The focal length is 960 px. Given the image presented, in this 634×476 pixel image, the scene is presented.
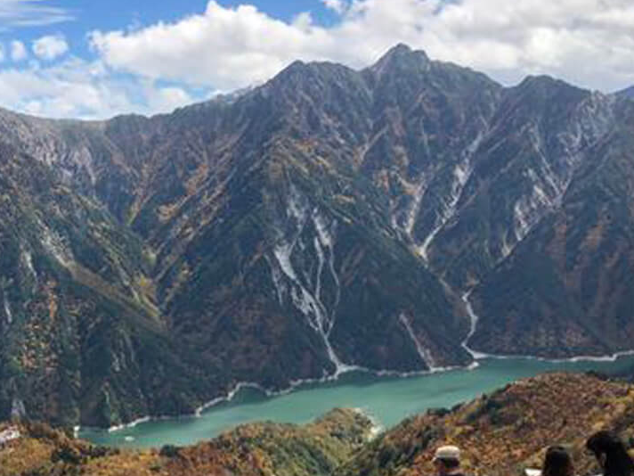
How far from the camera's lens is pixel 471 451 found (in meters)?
35.4

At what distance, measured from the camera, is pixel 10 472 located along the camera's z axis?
1395 inches

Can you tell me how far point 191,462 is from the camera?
4198 cm

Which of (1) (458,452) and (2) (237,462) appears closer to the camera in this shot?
(1) (458,452)

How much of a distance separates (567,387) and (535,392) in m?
1.44

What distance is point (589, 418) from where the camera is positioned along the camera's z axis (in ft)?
116

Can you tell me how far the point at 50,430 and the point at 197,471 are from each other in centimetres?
845

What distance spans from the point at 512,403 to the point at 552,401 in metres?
1.63

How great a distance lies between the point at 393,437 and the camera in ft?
165

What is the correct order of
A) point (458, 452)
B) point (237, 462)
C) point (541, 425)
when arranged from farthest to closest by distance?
point (237, 462), point (541, 425), point (458, 452)

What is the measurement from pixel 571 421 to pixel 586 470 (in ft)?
49.9

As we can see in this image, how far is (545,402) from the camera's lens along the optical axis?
136ft

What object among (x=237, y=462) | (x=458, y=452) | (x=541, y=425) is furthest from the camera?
(x=237, y=462)

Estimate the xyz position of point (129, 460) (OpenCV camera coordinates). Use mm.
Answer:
(-7791, 9269, 39094)

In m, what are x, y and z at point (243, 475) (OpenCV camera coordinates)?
(-3.30, 10.72, 42.75)

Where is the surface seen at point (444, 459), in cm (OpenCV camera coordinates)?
(77, 134, 582)

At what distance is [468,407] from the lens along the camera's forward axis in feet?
150

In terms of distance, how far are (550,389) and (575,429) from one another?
9174mm

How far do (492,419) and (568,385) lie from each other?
4.73 m

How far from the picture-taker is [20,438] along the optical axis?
41631mm

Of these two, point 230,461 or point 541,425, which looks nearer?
point 541,425

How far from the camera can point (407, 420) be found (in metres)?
57.4
